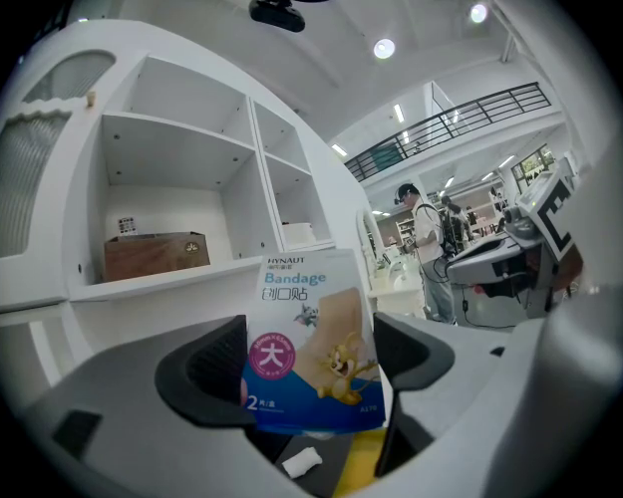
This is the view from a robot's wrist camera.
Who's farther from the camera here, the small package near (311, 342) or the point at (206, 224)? The point at (206, 224)
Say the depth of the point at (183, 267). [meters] 0.223 m
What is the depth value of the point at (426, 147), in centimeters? 281.2 cm
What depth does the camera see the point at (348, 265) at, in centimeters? 11.8 cm
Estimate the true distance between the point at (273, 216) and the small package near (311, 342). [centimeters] 32.9 cm
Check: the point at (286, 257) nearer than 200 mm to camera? Yes
